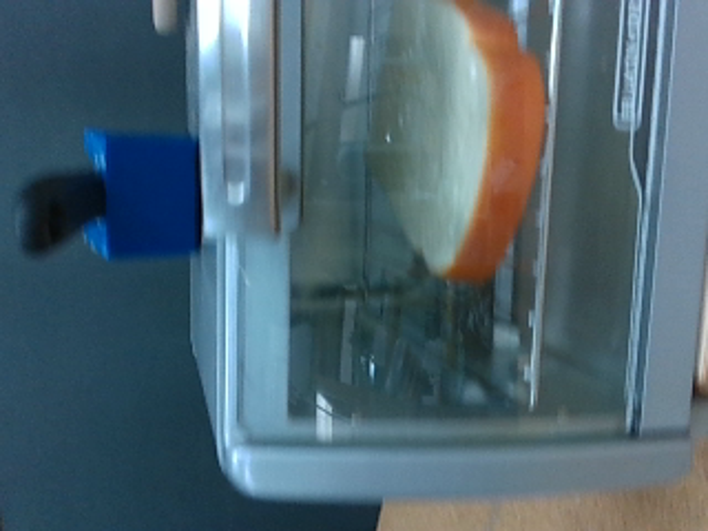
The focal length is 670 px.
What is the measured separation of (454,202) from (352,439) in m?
0.099

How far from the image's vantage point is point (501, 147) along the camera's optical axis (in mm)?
243

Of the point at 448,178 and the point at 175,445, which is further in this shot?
the point at 175,445

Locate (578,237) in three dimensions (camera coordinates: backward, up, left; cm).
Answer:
(-26.2, 1.0, -8.2)

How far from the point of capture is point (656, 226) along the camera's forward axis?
0.853ft

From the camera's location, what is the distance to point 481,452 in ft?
0.809

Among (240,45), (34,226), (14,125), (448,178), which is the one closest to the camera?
(240,45)

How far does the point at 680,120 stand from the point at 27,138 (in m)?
0.489

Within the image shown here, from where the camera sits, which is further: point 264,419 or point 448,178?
point 448,178

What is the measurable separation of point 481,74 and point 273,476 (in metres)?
0.162

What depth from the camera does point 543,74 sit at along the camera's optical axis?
0.245m

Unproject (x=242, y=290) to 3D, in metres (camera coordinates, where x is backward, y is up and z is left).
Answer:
(-0.238, -0.009, 0.044)

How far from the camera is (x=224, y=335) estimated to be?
0.808 ft

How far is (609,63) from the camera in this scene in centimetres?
24.6

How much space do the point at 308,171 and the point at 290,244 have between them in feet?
0.098

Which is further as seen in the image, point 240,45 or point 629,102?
point 629,102

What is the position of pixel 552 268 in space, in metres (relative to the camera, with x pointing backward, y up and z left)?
(-0.263, -0.002, -0.072)

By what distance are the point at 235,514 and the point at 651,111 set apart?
65.9 cm

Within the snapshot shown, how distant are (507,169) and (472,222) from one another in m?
0.024

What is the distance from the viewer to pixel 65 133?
55.3 centimetres

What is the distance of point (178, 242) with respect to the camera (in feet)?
0.990

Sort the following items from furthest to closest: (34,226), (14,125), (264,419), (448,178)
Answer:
(14,125) → (448,178) → (264,419) → (34,226)

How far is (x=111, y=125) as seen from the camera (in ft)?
1.838
